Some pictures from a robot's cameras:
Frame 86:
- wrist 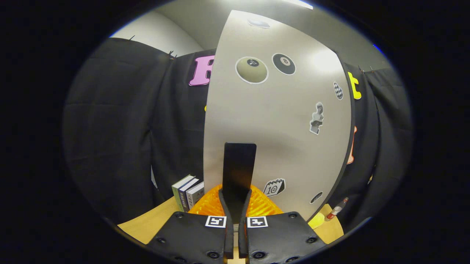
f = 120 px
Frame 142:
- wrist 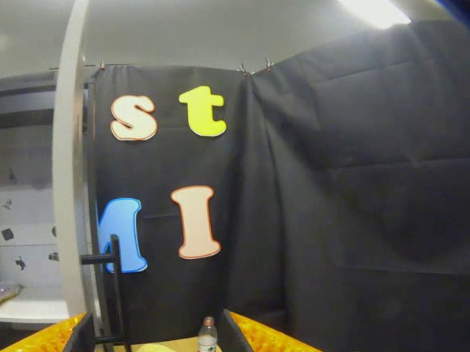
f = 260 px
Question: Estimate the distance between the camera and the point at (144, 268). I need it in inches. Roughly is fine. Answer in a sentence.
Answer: The estimated depth of the point at (144, 268) from the camera is 32 in.

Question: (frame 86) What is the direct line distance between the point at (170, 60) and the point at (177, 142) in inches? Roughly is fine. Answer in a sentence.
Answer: As the crow flies, the point at (170, 60) to the point at (177, 142) is 37 in.

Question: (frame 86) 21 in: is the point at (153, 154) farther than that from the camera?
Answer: yep

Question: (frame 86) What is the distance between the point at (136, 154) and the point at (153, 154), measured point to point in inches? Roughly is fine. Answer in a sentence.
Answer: distance from the point at (136, 154) to the point at (153, 154) is roughly 6 in

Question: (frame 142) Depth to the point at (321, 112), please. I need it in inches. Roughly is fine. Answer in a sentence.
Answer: The depth of the point at (321, 112) is 31 in.

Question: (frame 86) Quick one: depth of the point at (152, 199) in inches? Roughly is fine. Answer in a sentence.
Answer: Seen from the camera, the point at (152, 199) lies at a depth of 27 in.

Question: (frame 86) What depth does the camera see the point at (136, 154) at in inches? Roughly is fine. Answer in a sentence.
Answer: The estimated depth of the point at (136, 154) from the camera is 24 in.

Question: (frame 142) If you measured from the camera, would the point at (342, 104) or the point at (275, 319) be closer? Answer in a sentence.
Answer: Between the point at (342, 104) and the point at (275, 319), the lens is nearest to the point at (342, 104).

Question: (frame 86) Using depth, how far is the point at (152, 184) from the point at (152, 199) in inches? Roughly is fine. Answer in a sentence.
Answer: The estimated distance from the point at (152, 199) to the point at (152, 184) is 6 in.

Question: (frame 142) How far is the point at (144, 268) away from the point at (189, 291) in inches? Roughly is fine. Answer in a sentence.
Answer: The actual distance between the point at (144, 268) and the point at (189, 291) is close to 8 in.

